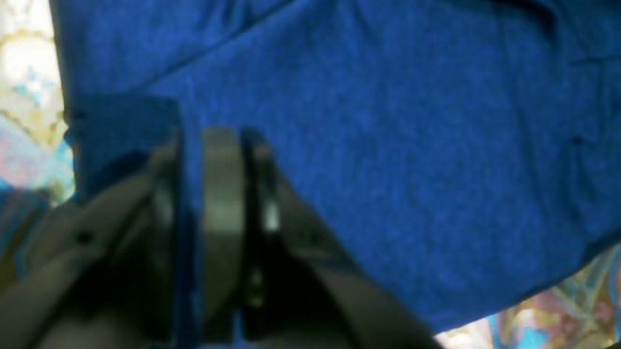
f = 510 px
The camera is separated from the spot at pixel (482, 160) by 22cm.
The camera is separated from the spot at pixel (38, 289) by 7cm.
The scene depth at the spot at pixel (446, 280) is 21cm.
The distance from the camera to the spot at pixel (614, 111) is 25cm.
Of the spot at pixel (387, 148) and the spot at pixel (124, 322), the more remote from the camera is the spot at pixel (387, 148).
Seen from the camera, the spot at pixel (266, 299) lies at a depth of 10cm.
Going straight from the spot at pixel (38, 289) to the spot at pixel (482, 160) covers 19cm.
